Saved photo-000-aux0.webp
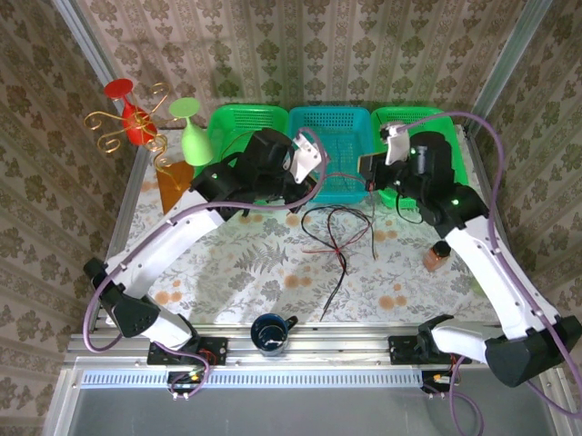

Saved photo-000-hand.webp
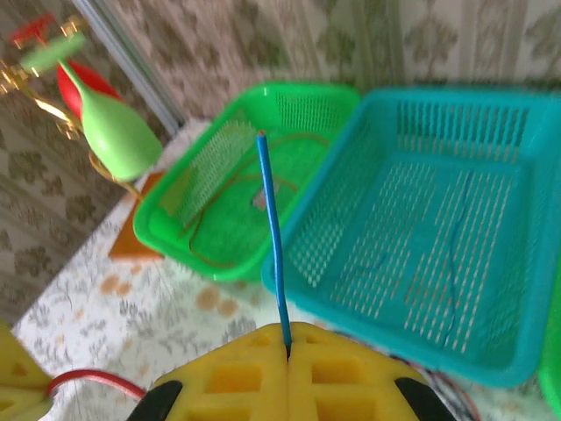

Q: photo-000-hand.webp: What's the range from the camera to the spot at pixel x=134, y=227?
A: approximately 52.6 cm
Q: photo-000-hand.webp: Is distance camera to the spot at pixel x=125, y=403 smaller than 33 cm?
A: no
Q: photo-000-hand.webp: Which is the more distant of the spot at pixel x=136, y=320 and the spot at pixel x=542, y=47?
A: the spot at pixel x=136, y=320
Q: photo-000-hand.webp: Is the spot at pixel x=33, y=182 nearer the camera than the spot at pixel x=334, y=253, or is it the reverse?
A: the spot at pixel x=334, y=253
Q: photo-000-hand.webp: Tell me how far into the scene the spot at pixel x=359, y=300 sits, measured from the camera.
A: approximately 43.7 cm
